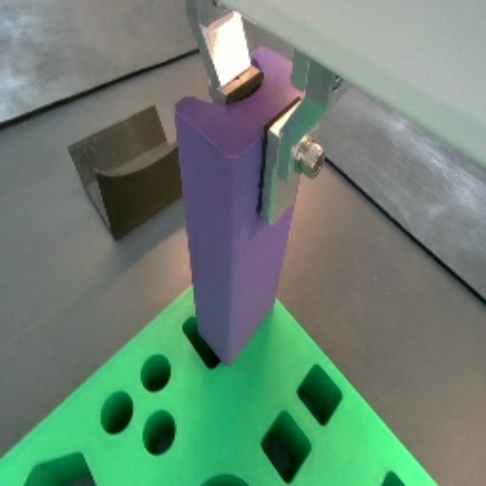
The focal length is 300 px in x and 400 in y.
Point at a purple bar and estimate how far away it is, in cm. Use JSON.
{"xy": [236, 259], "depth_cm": 15.1}
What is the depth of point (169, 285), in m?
0.31
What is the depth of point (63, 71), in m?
0.44
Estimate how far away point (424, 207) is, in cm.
36.3
